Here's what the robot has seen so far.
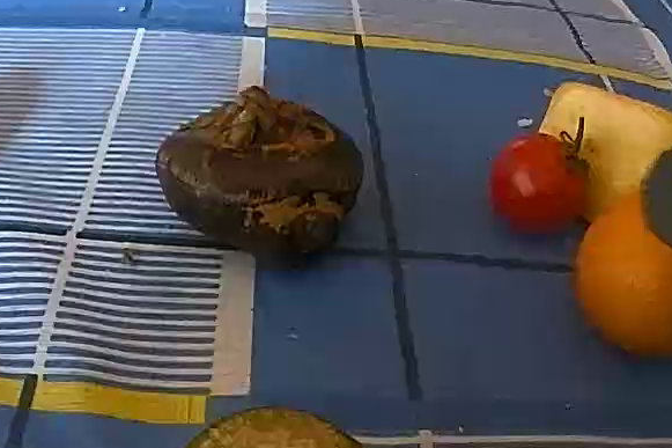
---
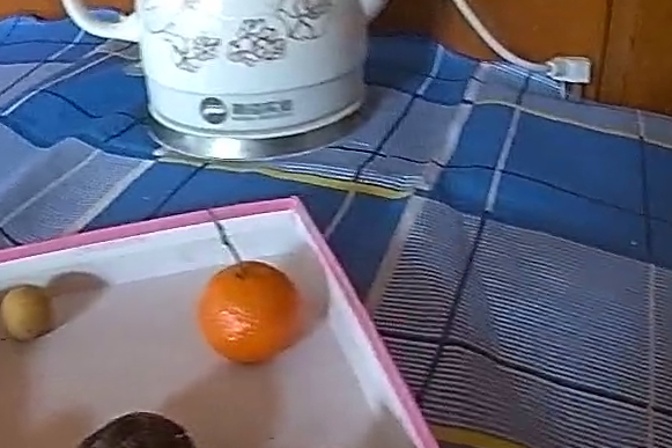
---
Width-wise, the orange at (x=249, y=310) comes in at 42 mm.
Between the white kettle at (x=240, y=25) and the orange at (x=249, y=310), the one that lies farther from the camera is the white kettle.
